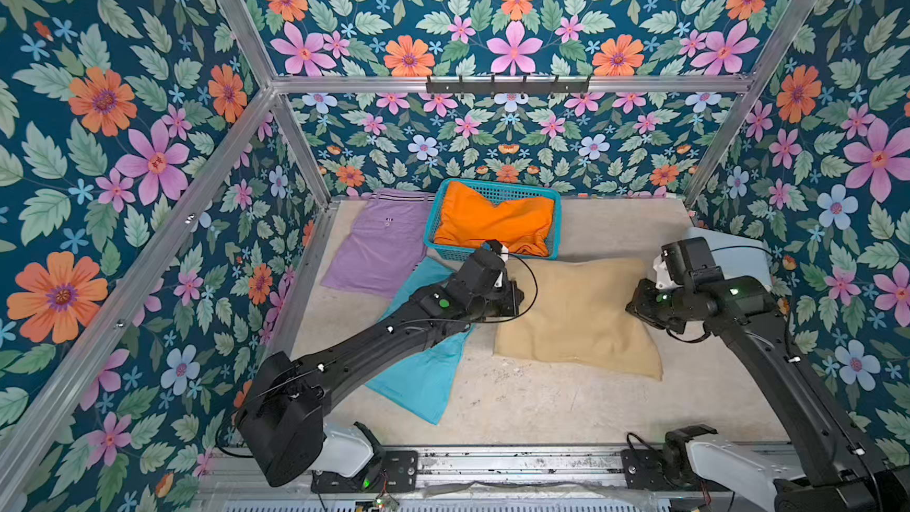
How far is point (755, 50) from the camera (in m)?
0.899
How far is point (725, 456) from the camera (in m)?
0.568
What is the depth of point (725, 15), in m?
0.844
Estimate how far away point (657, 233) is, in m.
1.141
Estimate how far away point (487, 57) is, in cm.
91.6
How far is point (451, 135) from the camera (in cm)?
109.3
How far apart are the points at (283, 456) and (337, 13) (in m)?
0.843
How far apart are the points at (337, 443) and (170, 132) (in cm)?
61.1
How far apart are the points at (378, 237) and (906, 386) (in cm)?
113.9
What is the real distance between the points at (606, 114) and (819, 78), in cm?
44.1
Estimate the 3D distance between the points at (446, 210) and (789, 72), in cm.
88.0
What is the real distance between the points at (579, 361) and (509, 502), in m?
0.292
